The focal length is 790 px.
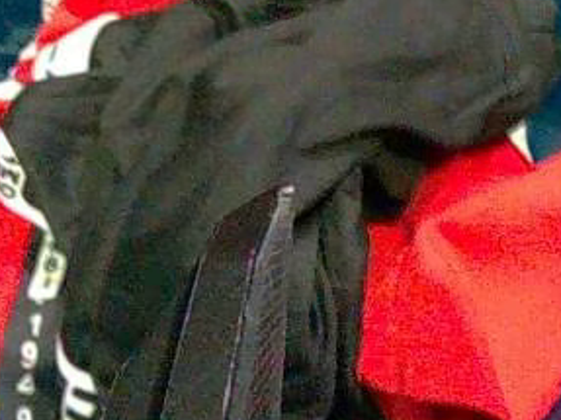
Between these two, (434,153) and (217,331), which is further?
(434,153)

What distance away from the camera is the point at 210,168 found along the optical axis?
0.671 ft

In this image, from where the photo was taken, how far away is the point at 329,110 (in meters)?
0.208

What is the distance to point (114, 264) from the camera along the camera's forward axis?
0.229 metres

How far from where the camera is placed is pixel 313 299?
0.215m

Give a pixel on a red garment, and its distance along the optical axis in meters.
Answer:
[477,280], 0.233 meters

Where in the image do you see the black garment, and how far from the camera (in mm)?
(311,83), 209 mm

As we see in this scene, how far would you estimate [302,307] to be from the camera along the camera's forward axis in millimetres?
210

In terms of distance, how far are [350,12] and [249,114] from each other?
47mm

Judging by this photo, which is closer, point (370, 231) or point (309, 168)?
point (309, 168)

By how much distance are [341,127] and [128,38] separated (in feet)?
0.379

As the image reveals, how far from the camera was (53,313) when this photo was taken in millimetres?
266

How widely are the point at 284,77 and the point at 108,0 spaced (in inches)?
6.01

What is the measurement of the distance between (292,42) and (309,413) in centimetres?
11.0

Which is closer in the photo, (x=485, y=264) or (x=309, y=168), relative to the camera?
(x=309, y=168)

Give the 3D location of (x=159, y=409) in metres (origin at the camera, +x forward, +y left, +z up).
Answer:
(0.079, 0.011, -0.019)

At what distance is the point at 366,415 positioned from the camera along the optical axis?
227 millimetres

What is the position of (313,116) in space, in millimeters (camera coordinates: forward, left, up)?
(206, -9, 25)

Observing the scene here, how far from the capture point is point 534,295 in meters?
0.232
